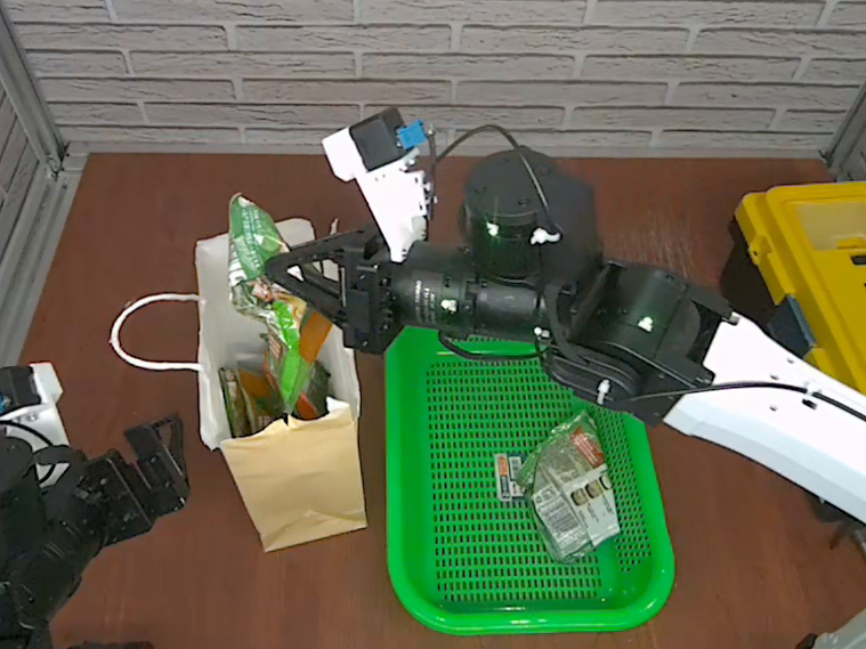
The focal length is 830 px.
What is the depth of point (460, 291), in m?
0.522
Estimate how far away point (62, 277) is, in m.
1.107
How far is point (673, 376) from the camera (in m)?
0.445
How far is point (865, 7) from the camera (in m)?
1.074
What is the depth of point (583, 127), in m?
1.242
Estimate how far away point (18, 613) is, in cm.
46.3
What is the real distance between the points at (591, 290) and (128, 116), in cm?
91.0
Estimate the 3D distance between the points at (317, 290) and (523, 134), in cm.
73.3
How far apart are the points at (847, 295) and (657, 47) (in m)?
0.430
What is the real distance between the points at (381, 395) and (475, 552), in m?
0.191
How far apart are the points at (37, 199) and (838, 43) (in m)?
1.156
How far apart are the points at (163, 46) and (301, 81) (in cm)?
19.3
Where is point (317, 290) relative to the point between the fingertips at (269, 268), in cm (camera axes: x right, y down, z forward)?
3.4, 1.5, -0.4
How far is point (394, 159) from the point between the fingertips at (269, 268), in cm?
13.4
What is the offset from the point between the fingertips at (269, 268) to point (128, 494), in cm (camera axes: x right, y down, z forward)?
-9.6, 15.6, -0.9
